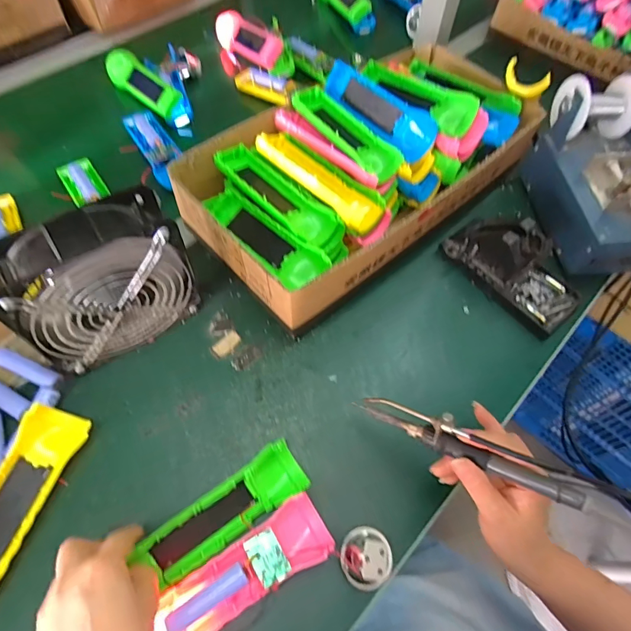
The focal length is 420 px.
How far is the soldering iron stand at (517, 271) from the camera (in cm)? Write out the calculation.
Endpoints: (469, 223), (571, 316)
Real size ≈ 15.6 cm
Apparent size = √((571 - 469)² + (316 - 223)²) = 138 px
Depth = focal length · real size / apparent size = 420 · 15.6 / 138 = 47.5 cm
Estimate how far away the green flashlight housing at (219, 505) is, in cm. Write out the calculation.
Endpoints: (131, 562), (289, 447)
Real size ≈ 16.4 cm
Apparent size = √((289 - 131)² + (562 - 447)²) = 195 px
Depth = focal length · real size / apparent size = 420 · 16.4 / 195 = 35.3 cm
